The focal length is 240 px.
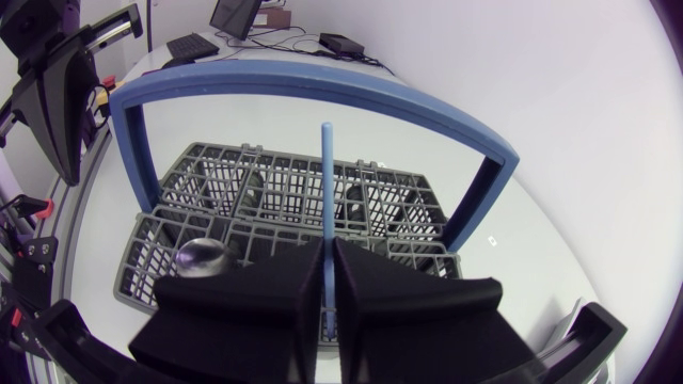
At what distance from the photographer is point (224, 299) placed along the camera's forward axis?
38mm

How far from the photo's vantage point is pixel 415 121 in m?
0.087

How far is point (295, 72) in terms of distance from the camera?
0.254 ft

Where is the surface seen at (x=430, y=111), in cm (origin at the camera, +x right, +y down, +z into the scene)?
(3.8, -2.6, 8.5)

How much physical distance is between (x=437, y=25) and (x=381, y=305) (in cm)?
85.5

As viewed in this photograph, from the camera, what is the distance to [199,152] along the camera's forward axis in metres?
0.188

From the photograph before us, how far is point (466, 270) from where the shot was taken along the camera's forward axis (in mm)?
283

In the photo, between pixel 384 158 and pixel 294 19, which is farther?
pixel 294 19

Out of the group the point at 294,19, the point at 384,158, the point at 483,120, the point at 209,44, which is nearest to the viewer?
the point at 384,158

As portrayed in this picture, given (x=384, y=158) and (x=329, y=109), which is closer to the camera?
(x=384, y=158)

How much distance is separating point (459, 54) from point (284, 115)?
549 mm

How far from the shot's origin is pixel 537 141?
1.408ft

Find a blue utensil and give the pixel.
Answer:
[326, 171]

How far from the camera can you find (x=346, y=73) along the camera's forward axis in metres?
0.082

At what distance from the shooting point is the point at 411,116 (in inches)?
3.39

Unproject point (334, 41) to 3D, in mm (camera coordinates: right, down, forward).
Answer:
(12, -604, 935)

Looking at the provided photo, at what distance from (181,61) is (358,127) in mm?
598

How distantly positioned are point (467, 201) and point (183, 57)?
92.7 cm
